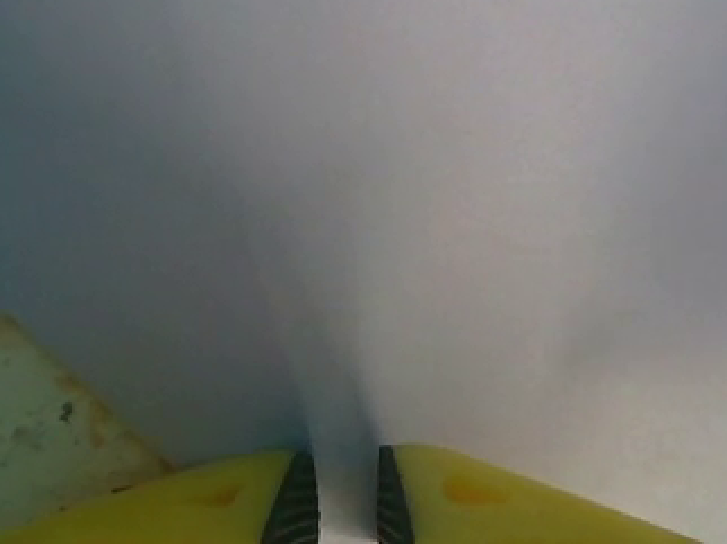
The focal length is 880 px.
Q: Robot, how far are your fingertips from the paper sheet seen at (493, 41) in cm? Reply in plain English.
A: I estimate 4.9 cm.
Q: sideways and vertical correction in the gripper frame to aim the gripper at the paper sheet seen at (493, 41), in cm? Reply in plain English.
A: Shift 1.4 cm right and 4.5 cm up.
